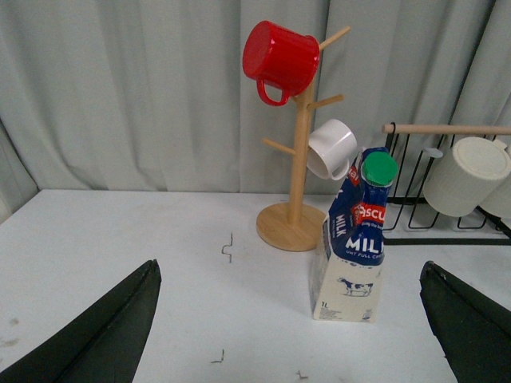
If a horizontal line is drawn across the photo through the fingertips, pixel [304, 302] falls below it.
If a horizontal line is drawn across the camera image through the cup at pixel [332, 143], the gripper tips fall below it.
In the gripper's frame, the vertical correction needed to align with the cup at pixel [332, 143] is 9.6 cm down.
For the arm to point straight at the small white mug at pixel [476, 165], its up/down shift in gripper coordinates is 10.4 cm down.
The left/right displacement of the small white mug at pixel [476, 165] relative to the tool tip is 28.3 cm to the right.
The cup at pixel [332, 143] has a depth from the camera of 46.6 cm.
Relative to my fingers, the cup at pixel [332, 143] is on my right.
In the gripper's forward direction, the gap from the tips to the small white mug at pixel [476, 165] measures 30.4 cm.
